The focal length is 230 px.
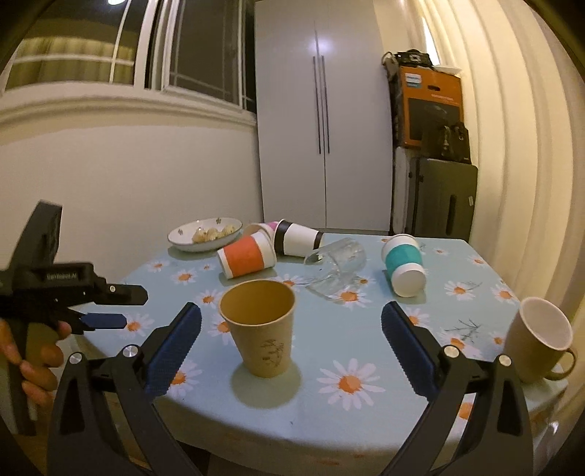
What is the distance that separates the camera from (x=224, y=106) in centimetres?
117.7

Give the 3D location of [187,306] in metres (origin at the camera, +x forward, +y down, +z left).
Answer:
(0.102, 0.032, 0.051)

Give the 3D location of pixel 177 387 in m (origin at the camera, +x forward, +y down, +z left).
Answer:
(0.184, 0.156, 0.122)

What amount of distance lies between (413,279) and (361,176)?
4.642ft

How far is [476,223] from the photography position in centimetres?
94.1

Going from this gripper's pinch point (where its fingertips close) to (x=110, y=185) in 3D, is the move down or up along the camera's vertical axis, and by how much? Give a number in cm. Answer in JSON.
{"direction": "up", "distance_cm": 23.3}

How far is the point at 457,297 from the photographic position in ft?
0.946

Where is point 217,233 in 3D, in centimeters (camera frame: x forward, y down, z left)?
(52.8, -2.3, 17.6)

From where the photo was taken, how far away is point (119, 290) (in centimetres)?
14.7

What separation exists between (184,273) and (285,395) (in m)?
0.332

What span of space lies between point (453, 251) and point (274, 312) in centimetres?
46.9

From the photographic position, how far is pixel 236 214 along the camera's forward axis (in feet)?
4.908

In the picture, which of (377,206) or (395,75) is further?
(377,206)

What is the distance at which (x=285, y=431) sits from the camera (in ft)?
0.479

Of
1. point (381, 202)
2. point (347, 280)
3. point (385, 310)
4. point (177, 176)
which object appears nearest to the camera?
point (385, 310)

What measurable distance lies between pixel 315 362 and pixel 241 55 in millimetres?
1915

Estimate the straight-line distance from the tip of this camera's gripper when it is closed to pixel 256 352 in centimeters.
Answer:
8.9

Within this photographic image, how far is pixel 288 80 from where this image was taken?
1.395m

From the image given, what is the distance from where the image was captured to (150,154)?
722mm

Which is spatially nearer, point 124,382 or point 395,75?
point 124,382

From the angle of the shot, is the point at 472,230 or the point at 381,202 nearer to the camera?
the point at 472,230

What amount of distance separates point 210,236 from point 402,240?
41.9 cm

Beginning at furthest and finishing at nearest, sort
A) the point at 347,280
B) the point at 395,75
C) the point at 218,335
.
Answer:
the point at 395,75, the point at 347,280, the point at 218,335

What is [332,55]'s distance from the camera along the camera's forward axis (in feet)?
4.034

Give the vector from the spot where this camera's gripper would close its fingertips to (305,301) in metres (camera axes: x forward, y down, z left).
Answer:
(0.202, 0.051, -0.022)

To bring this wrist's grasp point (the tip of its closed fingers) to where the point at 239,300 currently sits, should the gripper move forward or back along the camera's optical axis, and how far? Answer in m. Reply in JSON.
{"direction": "forward", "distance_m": 0.090}
